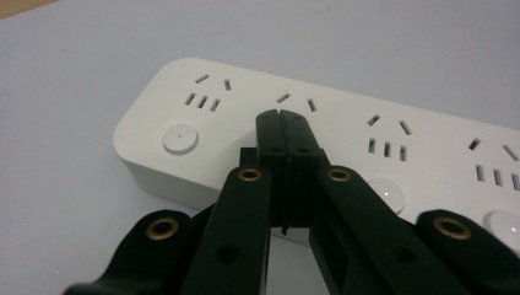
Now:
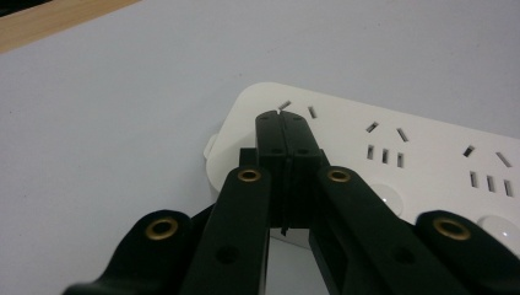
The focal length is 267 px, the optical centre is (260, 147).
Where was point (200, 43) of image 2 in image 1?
[150, 28]
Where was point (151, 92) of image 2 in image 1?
[93, 73]
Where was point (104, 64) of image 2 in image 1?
[52, 47]
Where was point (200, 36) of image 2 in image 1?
[151, 21]
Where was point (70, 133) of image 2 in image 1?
[7, 110]
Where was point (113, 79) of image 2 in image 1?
[58, 61]
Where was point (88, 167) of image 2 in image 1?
[20, 142]
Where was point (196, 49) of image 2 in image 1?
[145, 33]
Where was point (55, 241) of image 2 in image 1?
out of view
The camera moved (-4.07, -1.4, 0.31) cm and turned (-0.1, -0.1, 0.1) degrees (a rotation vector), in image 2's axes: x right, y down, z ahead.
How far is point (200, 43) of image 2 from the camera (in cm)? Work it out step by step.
Same point in image 1: (150, 28)
Lens distortion: small
Without the rotation = (150, 28) rotated by (0.1, 0.1, -0.1) degrees = (150, 28)
Shift in x = 150 - 200 = -50 px
Pixels from centre = 150 - 260 = -110 px
Depth = (focal length * move right - pixels from centre * move ahead) / shift = (267 * (-4.07) - (-110) * 0.31) / (-50) = (-1086.69 - (-34.1)) / (-50) = -1052.59 / (-50) = 21.1 cm
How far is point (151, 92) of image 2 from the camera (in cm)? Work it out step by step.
Same point in image 1: (93, 73)
Lens distortion: small
Without the rotation = (93, 73) rotated by (0.1, 0.1, -0.1) degrees = (93, 73)
Shift in x = 93 - 151 = -58 px
Pixels from centre = 93 - 260 = -167 px
Depth = (focal length * move right - pixels from centre * move ahead) / shift = (267 * (-4.07) - (-167) * 0.31) / (-58) = (-1086.69 - (-51.77)) / (-58) = -1034.92 / (-58) = 17.8 cm
